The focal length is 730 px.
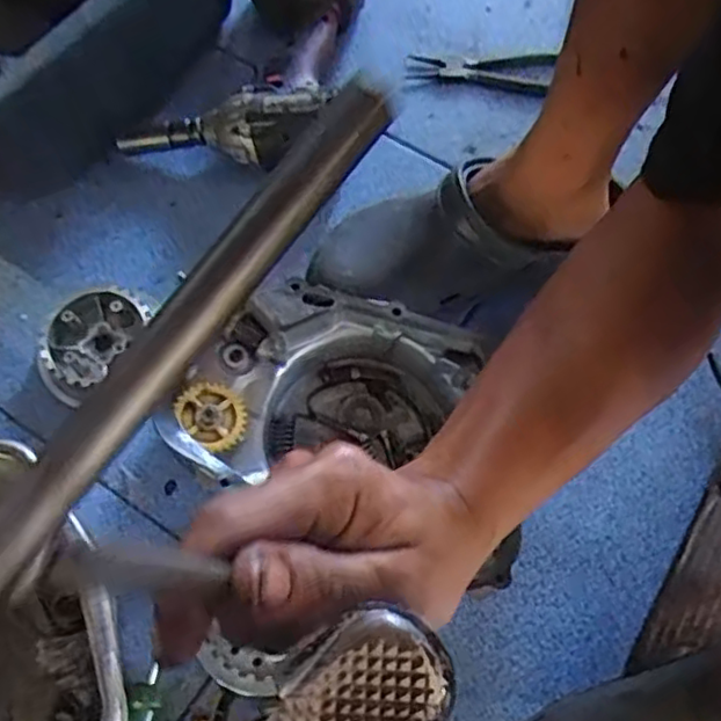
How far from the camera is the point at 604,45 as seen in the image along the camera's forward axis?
1.433ft

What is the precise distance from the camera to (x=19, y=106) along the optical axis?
60.0 cm

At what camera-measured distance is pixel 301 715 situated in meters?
0.193

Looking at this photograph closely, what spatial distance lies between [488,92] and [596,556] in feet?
1.457

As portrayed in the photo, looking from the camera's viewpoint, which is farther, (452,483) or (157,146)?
(157,146)

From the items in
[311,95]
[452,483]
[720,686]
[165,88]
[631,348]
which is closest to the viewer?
[452,483]

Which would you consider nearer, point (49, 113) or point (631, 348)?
point (631, 348)

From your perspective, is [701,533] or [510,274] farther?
[510,274]

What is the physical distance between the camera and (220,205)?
26.35 inches

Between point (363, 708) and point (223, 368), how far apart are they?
13.84 inches

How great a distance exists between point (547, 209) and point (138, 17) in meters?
0.357

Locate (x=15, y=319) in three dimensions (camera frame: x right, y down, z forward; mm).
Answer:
(-290, -33, 626)

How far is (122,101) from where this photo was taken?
676mm

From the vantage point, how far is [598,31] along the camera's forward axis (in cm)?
43.8

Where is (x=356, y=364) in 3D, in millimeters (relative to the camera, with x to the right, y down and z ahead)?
(-3, 4, 564)

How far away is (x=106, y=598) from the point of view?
1.411 ft

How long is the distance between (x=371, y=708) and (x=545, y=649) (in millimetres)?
347

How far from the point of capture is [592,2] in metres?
0.437

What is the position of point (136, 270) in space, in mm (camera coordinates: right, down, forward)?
(-193, -76, 642)

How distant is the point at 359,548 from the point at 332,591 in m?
0.020

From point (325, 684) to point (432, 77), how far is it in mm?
644

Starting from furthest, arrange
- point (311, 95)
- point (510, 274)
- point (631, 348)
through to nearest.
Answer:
point (311, 95)
point (510, 274)
point (631, 348)

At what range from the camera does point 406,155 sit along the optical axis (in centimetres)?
69.1
